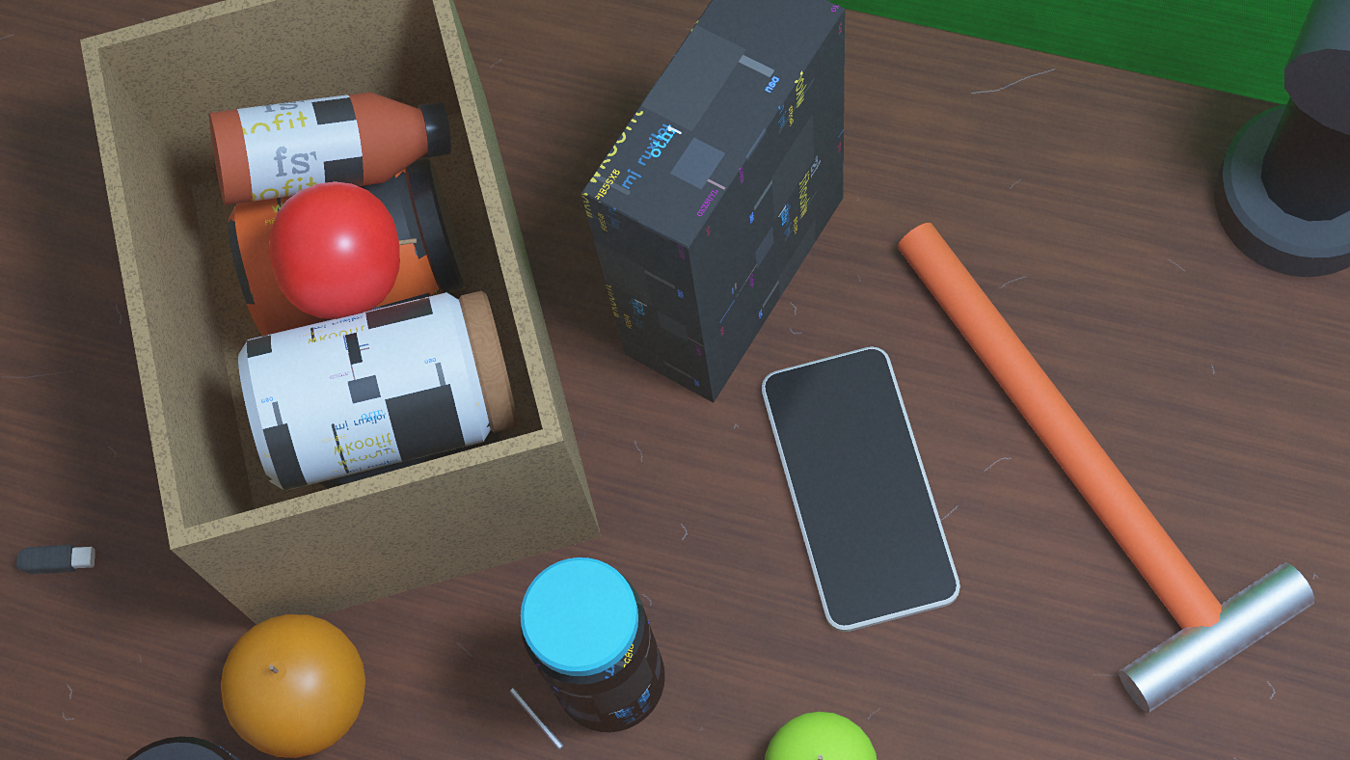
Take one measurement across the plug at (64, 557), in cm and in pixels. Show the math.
Physical size ≈ 4.5 cm
Endpoints: (16, 561), (93, 556)
Size in the image = √((93 − 16)² + (561 − 556)²) = 77 px
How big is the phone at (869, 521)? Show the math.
Physical size ≈ 15.8 cm
Endpoints: (824, 359), (897, 617)
Size in the image = √((897 − 824)² + (617 − 359)²) = 268 px
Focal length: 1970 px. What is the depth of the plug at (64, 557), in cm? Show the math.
Depth = focal length × physical size / size in the image = 1970 × 4.5 / 77 = 115.1 cm
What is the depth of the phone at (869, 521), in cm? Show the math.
Depth = focal length × physical size / size in the image = 1970 × 15.8 / 268 = 116.1 cm
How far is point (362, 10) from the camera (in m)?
1.102
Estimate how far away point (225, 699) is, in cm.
105.5
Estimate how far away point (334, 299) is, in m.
1.021
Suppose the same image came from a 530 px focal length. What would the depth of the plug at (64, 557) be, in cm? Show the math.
Depth = focal length × physical size / size in the image = 530 × 4.5 / 77 = 31.0 cm
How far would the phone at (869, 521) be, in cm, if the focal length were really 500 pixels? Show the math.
Depth = focal length × physical size / size in the image = 500 × 15.8 / 268 = 29.5 cm
